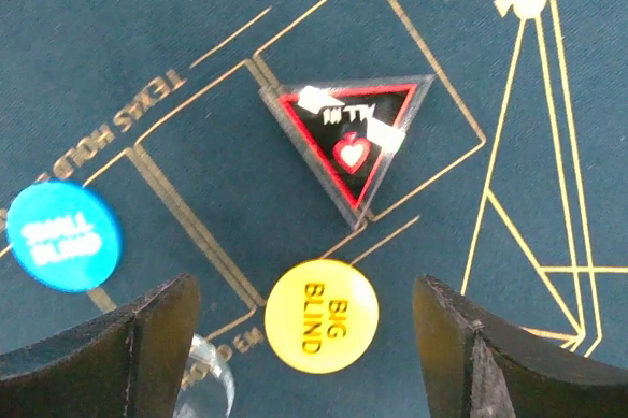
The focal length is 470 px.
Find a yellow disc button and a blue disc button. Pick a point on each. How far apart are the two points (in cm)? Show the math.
Yellow disc button: at (320, 319), depth ≈ 20.7 cm
Blue disc button: at (61, 222), depth ≈ 20.0 cm
Difference in the image plane ≈ 12.0 cm
Depth difference = 20.7 - 20.0 = 0.7 cm
Total distance = sqrt(difference in the image plane^2 + depth difference^2) = sqrt(12.0^2 + 0.7^2) = 12.0 cm
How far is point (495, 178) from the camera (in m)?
0.20
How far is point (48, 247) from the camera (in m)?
0.20
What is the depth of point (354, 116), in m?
0.19
